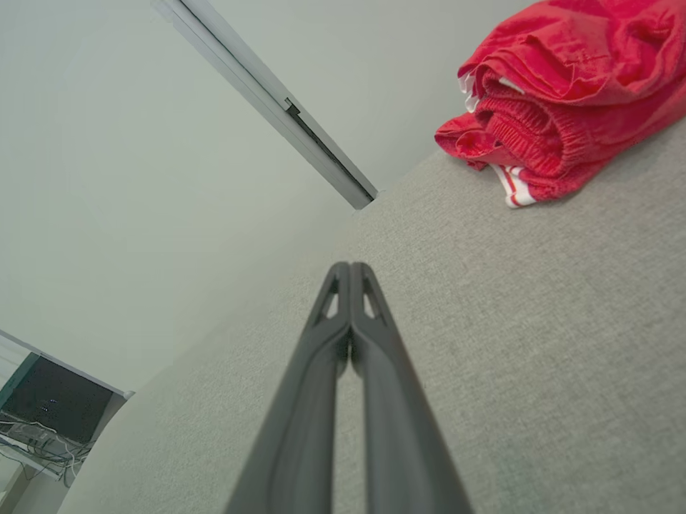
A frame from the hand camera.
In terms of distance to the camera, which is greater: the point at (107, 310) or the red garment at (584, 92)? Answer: That's the point at (107, 310).
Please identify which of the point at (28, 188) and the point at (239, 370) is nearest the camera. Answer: The point at (239, 370), it seems.
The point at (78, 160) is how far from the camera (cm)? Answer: Estimated at 71 centimetres.
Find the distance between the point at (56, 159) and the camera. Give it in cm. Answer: Around 71 centimetres.
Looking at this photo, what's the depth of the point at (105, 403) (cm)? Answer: It's about 198 centimetres away.
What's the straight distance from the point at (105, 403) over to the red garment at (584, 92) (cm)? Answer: I get 249 centimetres.
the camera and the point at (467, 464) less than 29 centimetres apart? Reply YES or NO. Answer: YES
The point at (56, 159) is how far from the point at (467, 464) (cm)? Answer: Just about 89 centimetres.
